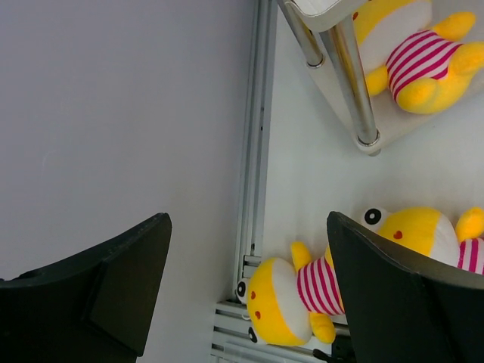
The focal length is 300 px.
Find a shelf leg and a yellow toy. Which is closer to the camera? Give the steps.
Shelf leg: pixel (340, 41), depth ≈ 21.5 cm
Yellow toy: pixel (291, 302), depth ≈ 41.4 cm
Depths: 21.5 < 41.4
Closer to the camera: shelf leg
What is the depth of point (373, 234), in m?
0.109
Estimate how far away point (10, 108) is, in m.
0.269
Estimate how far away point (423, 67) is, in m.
0.340
